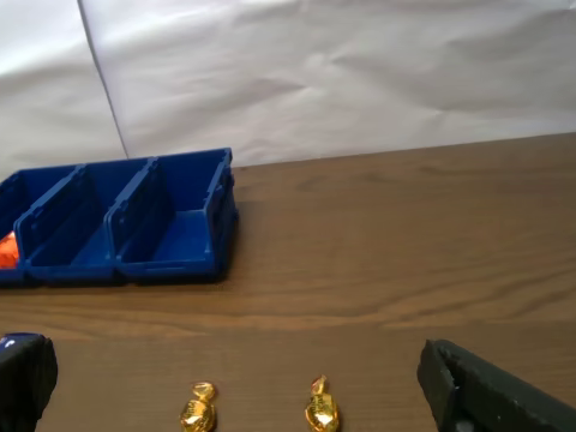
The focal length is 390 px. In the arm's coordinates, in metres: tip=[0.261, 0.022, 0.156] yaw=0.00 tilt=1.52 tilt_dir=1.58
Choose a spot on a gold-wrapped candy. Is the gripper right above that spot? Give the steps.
Gold-wrapped candy: pixel (322, 414)
Where the gripper would land: below the image
Error right in the image ~ 0.023 m
Error up in the image ~ 0.076 m
Image right, in the arm's axes = (cos(yaw), sin(yaw)) = (cos(0.00), sin(0.00)) = (1.000, 0.000)
Image up, in the arm's axes = (-sin(yaw), cos(yaw)) = (0.000, 1.000)
Move = error right * image right + error up * image up = 0.023 * (1.000, 0.000) + 0.076 * (0.000, 1.000) = (0.023, 0.076) m
Target = tip + move = (0.261, 0.022) + (0.023, 0.076) = (0.284, 0.098) m
Length of the move = sqrt(0.023**2 + 0.076**2) = 0.079 m
Lined up (within 0.02 m)? 0.079 >= 0.02, so no
